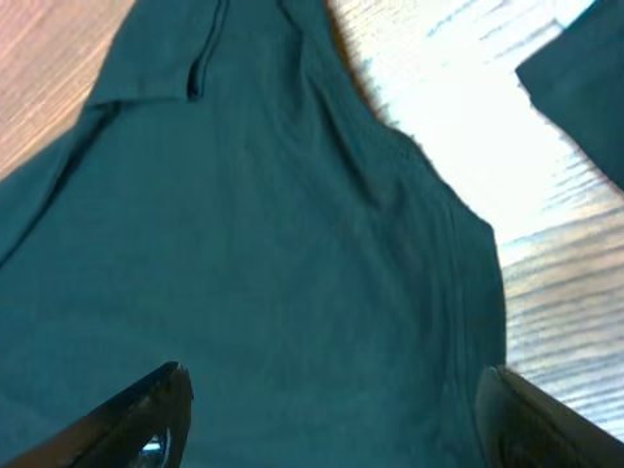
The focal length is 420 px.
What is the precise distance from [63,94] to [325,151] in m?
0.240

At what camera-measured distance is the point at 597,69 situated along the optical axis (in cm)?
18.0

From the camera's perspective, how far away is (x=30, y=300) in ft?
1.273

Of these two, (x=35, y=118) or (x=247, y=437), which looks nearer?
(x=247, y=437)

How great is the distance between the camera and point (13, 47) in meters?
0.370

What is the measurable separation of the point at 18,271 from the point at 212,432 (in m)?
0.238

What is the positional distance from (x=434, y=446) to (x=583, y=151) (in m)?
0.175

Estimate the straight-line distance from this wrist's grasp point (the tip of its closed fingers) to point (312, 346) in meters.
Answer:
0.174

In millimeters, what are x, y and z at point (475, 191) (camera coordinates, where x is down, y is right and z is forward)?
(-22, 85, 216)

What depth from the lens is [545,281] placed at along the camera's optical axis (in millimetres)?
204

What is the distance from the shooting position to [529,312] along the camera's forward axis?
20.8cm

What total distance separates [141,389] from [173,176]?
245 mm

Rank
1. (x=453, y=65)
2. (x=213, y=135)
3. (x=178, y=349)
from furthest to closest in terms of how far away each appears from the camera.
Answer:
(x=178, y=349)
(x=213, y=135)
(x=453, y=65)

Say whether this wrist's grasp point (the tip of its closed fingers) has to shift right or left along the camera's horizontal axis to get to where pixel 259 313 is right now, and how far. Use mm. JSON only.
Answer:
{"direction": "left", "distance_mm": 39}

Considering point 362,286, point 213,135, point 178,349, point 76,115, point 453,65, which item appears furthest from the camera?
point 76,115

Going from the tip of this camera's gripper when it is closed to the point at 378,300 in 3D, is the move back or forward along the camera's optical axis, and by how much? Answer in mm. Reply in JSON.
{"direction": "forward", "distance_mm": 149}

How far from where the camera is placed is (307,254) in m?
0.262

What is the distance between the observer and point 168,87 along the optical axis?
11.68 inches

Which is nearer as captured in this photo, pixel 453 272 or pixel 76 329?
pixel 453 272

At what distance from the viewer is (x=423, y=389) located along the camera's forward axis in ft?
0.773

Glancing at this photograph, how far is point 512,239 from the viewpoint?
0.687ft

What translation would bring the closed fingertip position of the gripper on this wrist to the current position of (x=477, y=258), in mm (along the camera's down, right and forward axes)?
(-22, 82, 122)

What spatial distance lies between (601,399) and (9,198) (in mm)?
464

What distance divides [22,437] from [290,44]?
16.91 inches

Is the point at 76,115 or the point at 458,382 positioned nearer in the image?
the point at 458,382

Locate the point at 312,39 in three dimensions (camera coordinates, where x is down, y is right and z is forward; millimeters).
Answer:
(-115, 1, 248)

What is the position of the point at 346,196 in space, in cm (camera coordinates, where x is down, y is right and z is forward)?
(-2.2, 2.1, 24.7)
